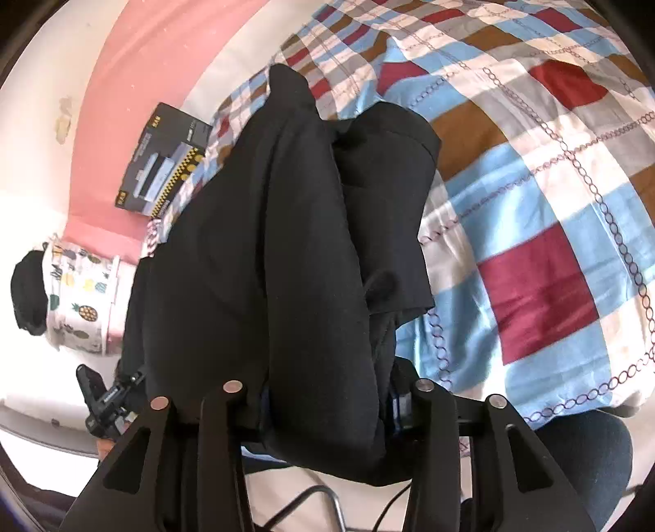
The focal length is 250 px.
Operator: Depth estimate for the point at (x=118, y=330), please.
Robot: 30.0 inches
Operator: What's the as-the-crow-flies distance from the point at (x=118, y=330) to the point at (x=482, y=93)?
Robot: 48.9 inches
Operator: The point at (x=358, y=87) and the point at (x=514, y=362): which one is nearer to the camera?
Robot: The point at (x=514, y=362)
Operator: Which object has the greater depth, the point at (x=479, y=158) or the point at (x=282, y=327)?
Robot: The point at (x=479, y=158)
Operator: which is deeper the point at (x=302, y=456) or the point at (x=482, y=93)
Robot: The point at (x=482, y=93)
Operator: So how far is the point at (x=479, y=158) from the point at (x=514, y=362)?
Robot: 5.9 inches
